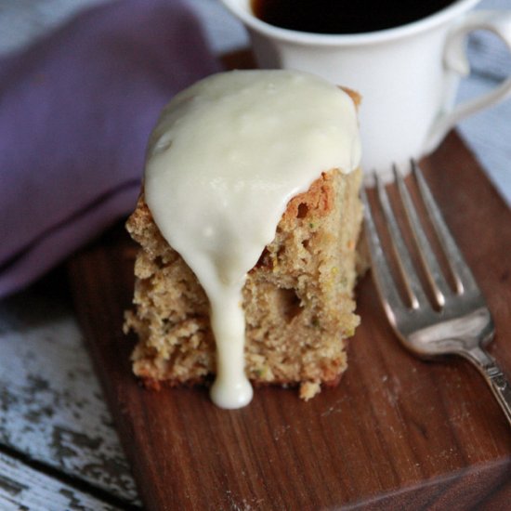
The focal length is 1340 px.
> Which has more distance from the camera: the point at <109, 340> or the square slice of cake at <262, 211>?
The point at <109, 340> lies farther out.
> Which has more distance from the camera: the fork tines or the white icing drip?
The fork tines lies farther out.
> Which has more distance from the camera: the point at <102, 121> or the cake slice at <269, 294>?
The point at <102, 121> lies farther out.
> What depth would a depth sensor at the camera report for the point at <287, 124>?
It's roughly 266 millimeters from the lens.
> Check: the point at <110, 326> nearer than 480 millimeters to camera? True or false?
True
> What distance is there between the square slice of cake at <262, 211> and the cake slice at <269, 294>?
About 22 millimeters apart.
